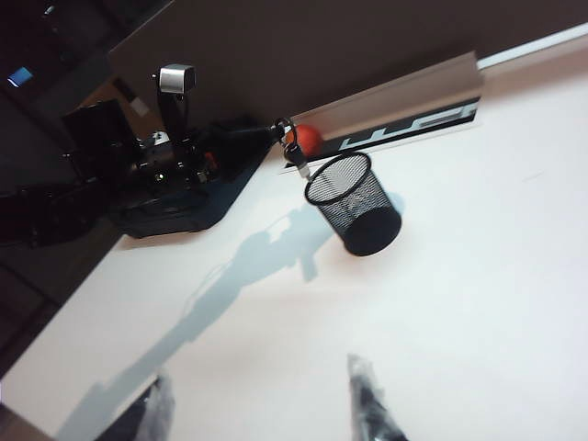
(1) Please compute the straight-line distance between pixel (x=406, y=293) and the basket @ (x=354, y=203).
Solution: 11.5 centimeters
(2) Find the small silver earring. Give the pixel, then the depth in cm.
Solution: not found
